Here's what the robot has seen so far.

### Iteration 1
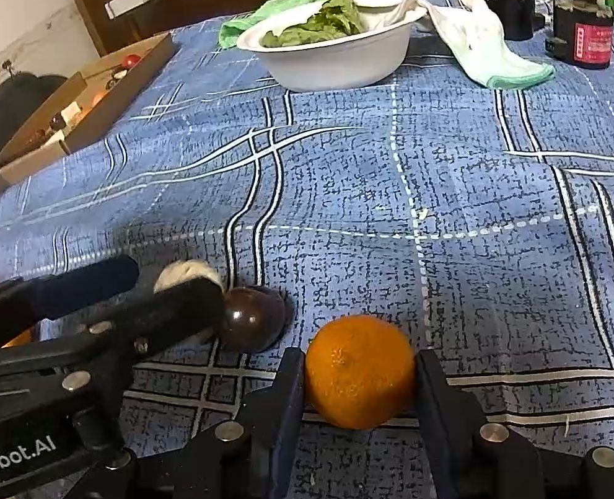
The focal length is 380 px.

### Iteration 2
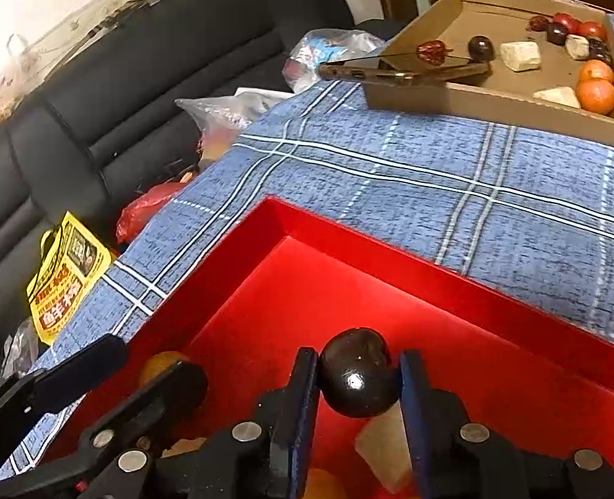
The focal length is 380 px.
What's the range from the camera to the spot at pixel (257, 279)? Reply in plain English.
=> Measured from the camera, the spot at pixel (257, 279) is 22.2 cm away.
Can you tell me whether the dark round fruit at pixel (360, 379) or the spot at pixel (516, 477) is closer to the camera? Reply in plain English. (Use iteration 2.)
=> Checking the dark round fruit at pixel (360, 379) against the spot at pixel (516, 477), the one with less depth is the spot at pixel (516, 477).
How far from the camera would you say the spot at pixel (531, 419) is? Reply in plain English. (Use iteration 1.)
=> Measured from the camera, the spot at pixel (531, 419) is 9.9 cm away.
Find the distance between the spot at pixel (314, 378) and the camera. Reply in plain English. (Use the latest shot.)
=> The estimated depth of the spot at pixel (314, 378) from the camera is 10.5 cm.
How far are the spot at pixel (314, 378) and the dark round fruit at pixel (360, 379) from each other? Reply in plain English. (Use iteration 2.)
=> From the spot at pixel (314, 378) to the dark round fruit at pixel (360, 379) it is 1.3 cm.
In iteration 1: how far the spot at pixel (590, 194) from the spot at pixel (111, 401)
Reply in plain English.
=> Straight-line distance, the spot at pixel (590, 194) to the spot at pixel (111, 401): 17.0 cm.
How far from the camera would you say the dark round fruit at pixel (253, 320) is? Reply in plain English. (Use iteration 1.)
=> Along the camera's viewing axis, the dark round fruit at pixel (253, 320) is 13.6 cm out.
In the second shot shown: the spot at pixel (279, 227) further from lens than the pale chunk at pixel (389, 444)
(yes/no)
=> Yes
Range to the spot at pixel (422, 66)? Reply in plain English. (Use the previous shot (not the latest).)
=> The depth at the spot at pixel (422, 66) is 27.6 cm.
